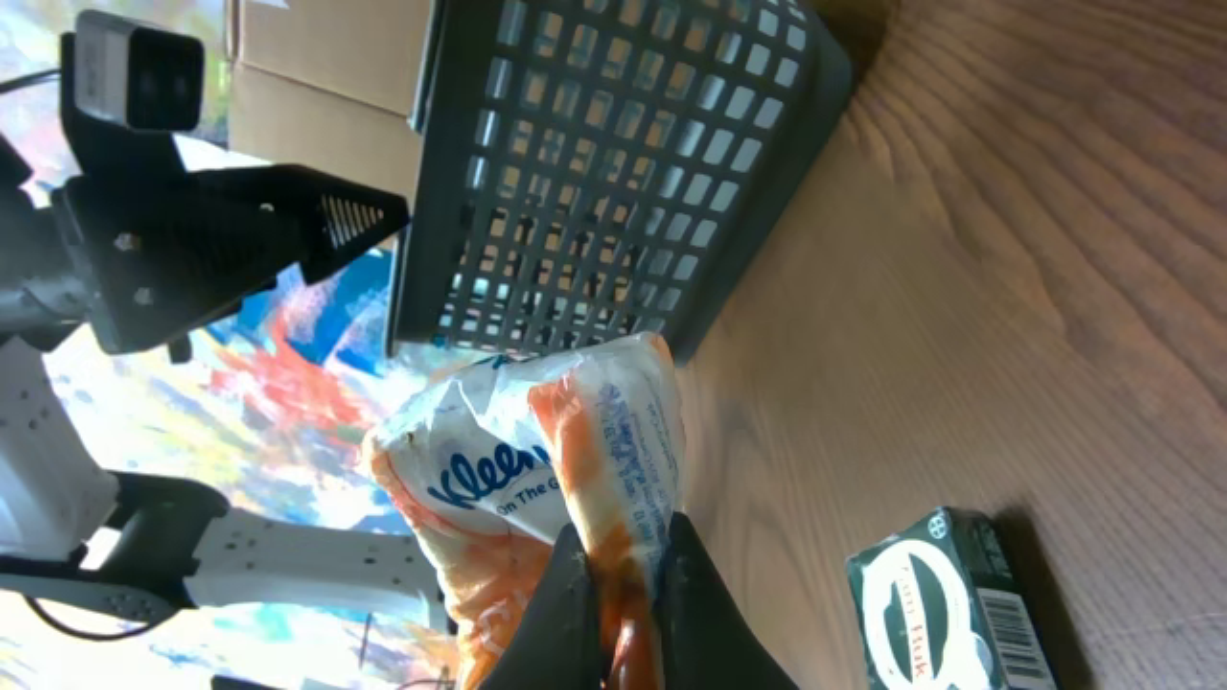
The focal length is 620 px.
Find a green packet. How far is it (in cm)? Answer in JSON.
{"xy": [948, 631], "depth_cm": 21.3}
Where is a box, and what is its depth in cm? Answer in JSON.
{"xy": [326, 54], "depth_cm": 80.4}
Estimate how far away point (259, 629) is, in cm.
157.6
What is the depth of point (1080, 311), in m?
0.22
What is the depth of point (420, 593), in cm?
48.6
